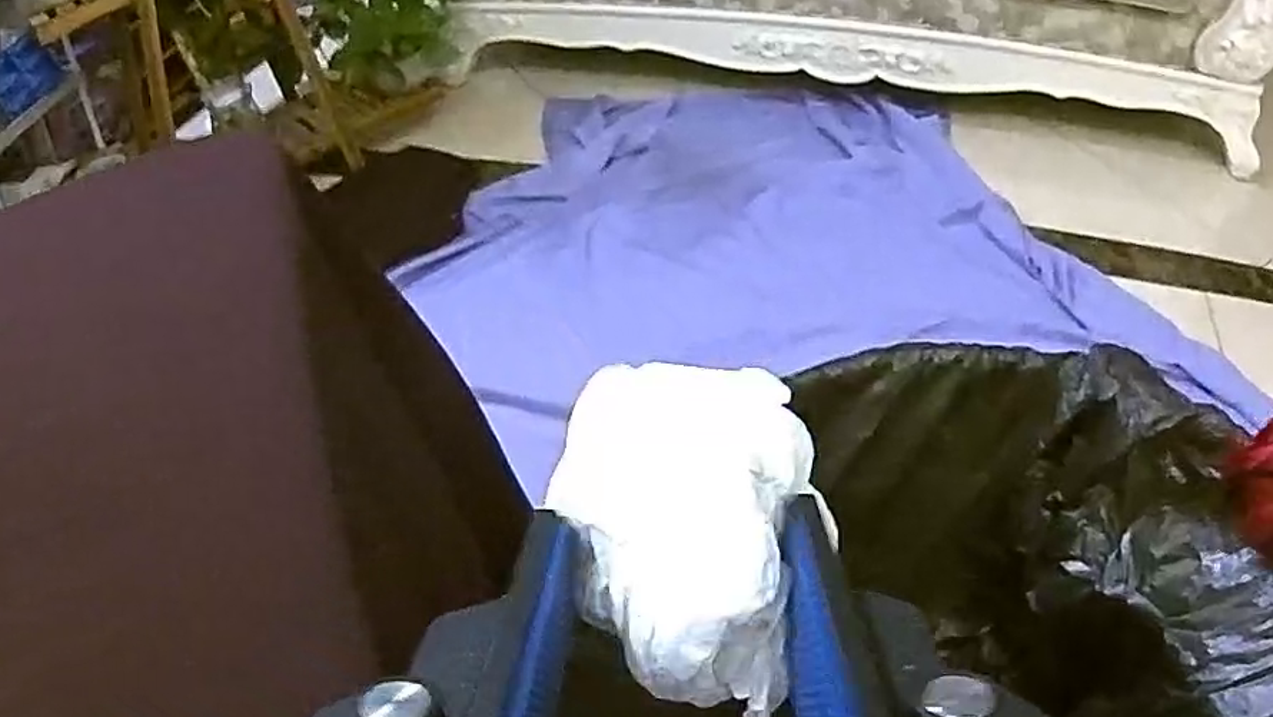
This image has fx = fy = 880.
- Give a pixel on a purple sheet, and its distance along the optical axis in millimetres.
- column 777, row 216, 1313 mm
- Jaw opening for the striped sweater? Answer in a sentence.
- I don't see the striped sweater anywhere in the frame.
- Can the hand, opened 16 mm, get around the crumpled white tissue wad? (Y/N)
- N
- Depth reading at the black trash bag @ column 1163, row 503? Answer in a sentence.
- From the lens, the black trash bag @ column 1163, row 503 is about 279 mm away.
